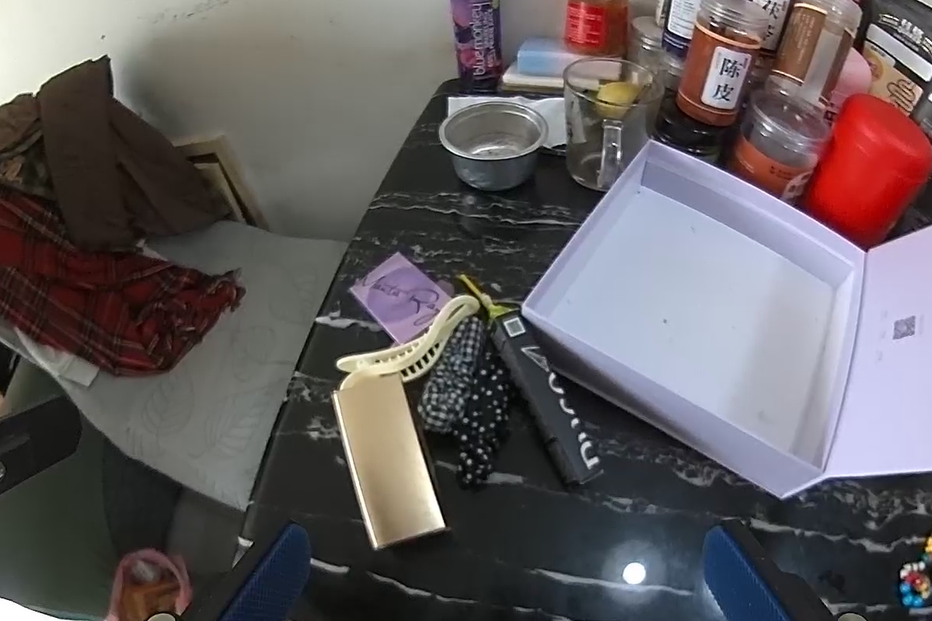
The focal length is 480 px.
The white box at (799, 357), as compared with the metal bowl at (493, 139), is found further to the right in the image.
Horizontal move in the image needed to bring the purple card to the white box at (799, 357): right.
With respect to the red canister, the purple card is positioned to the left in the frame.
